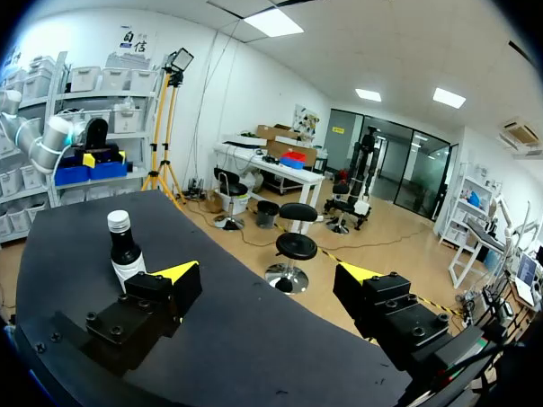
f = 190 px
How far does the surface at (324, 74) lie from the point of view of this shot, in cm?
309 centimetres
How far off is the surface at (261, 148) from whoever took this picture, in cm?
253 centimetres
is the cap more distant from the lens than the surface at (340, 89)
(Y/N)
N
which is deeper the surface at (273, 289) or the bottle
The surface at (273, 289)
